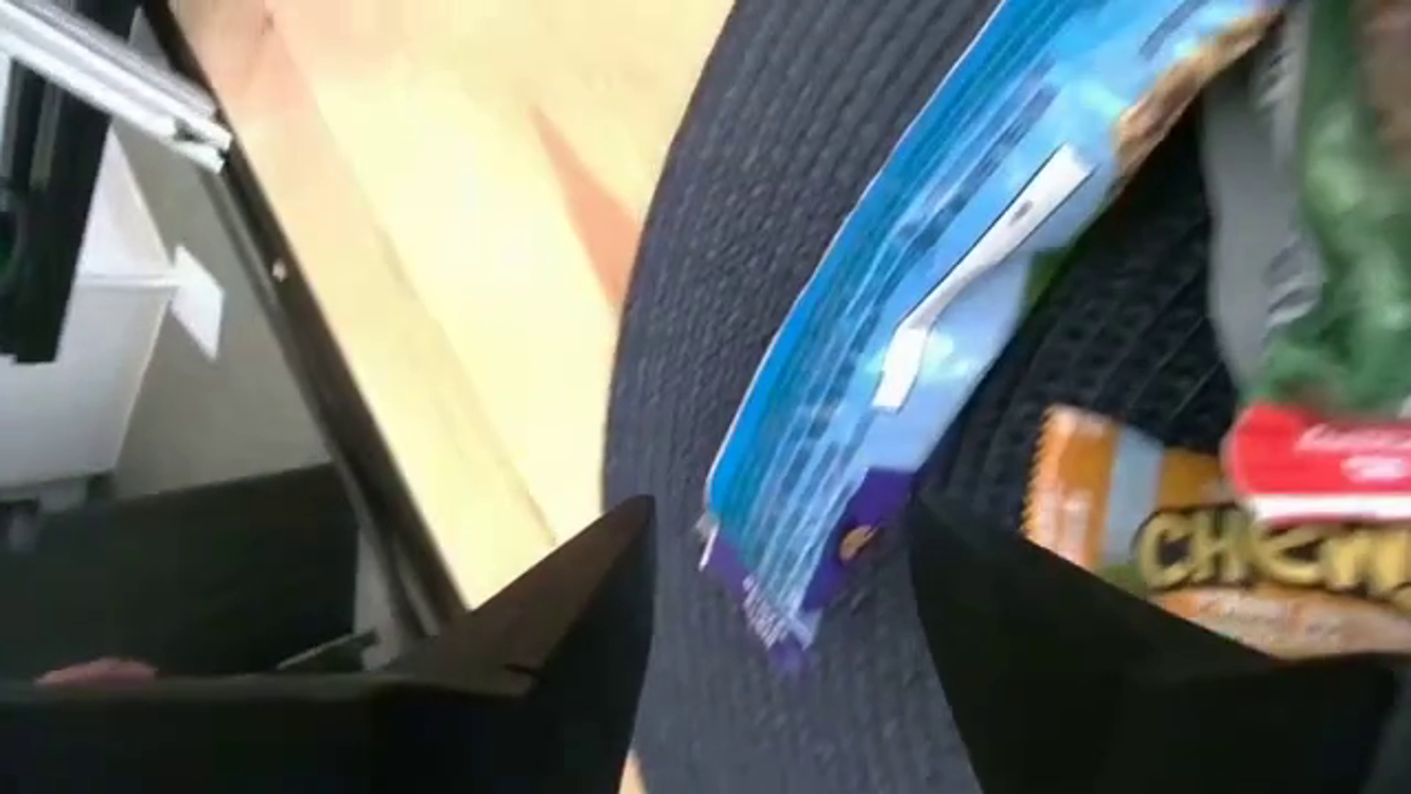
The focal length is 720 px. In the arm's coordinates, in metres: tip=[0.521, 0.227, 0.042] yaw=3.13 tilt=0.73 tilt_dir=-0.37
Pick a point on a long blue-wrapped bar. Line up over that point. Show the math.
Long blue-wrapped bar: pixel (927, 378)
Where the gripper would land: (832, 501)
Offset right in the picture ≈ 0.015 m
Offset up in the picture ≈ 0.022 m
Picture right, in the arm's axes = (cos(yaw), sin(yaw)) = (cos(3.13), sin(3.13)) = (-1.000, 0.012)
Picture up, in the arm's axes = (-sin(yaw), cos(yaw)) = (-0.012, -1.000)
Move = offset right × picture right + offset up × picture up = 0.015 × (-1.000, 0.012) + 0.022 × (-0.012, -1.000) = (-0.015, -0.022) m
Goal = tip + move = (0.521, 0.227) + (-0.015, -0.022) = (0.506, 0.205) m
Length of the move = √((-0.015)² + (-0.022)²) = 0.027 m
Already lined up (within 0.02 m)? 0.027 ≥ 0.02, so no
